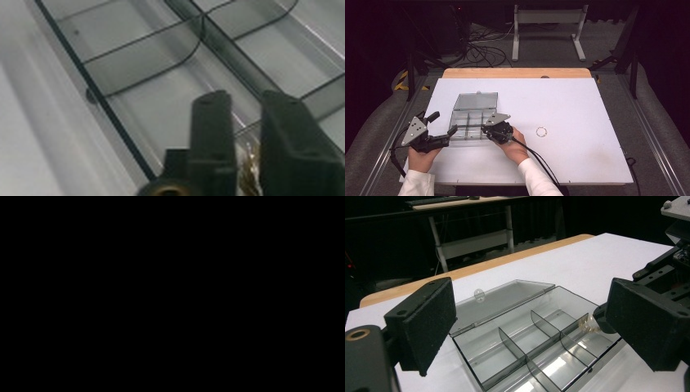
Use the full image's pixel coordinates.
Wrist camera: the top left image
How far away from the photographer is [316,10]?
0.211 meters

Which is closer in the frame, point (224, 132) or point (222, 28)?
point (224, 132)

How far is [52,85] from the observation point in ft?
0.646

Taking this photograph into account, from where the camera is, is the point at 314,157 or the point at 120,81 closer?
the point at 314,157

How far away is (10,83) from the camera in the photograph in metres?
0.198

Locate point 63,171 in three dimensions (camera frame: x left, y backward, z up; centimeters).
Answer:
(4.2, -16.8, -2.9)

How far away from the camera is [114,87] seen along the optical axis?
0.184 m

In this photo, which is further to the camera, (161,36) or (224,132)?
(161,36)

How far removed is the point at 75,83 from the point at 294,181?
0.124 meters

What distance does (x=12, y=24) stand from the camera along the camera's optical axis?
22.4 centimetres

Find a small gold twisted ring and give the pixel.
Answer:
[253, 185]

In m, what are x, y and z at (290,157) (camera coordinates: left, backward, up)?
(-0.019, -0.069, -0.010)

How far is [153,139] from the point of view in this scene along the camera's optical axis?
17.6 centimetres

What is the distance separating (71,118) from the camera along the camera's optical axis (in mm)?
185

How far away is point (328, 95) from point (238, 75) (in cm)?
4.0

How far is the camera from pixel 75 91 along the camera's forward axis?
0.194 m

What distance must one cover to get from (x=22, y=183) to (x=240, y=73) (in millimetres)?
99

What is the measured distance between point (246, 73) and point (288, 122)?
103mm
